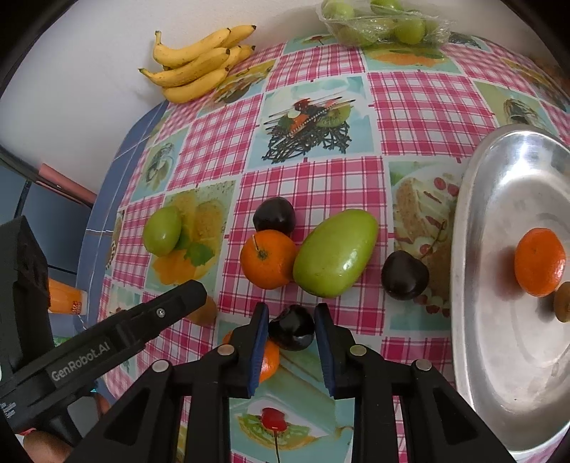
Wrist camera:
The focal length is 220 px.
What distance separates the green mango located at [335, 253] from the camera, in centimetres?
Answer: 10.5 centimetres
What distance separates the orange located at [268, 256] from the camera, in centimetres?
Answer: 12.4 centimetres
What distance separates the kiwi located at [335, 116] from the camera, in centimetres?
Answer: 16.5 centimetres
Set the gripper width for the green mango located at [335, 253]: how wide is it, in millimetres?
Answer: 34 millimetres
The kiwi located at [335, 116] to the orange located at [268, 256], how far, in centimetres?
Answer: 14.0 centimetres
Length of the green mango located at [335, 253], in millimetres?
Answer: 51 millimetres
